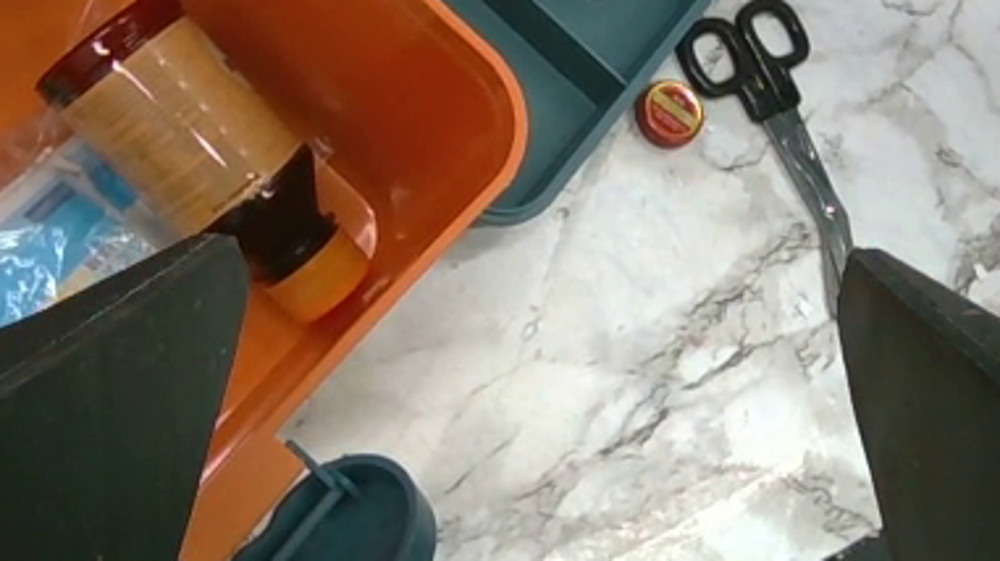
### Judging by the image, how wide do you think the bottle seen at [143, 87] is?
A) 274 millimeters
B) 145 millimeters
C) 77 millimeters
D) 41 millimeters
D

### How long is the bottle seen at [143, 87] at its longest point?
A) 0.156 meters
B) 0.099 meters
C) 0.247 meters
B

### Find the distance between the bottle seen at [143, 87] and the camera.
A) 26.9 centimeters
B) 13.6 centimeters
A

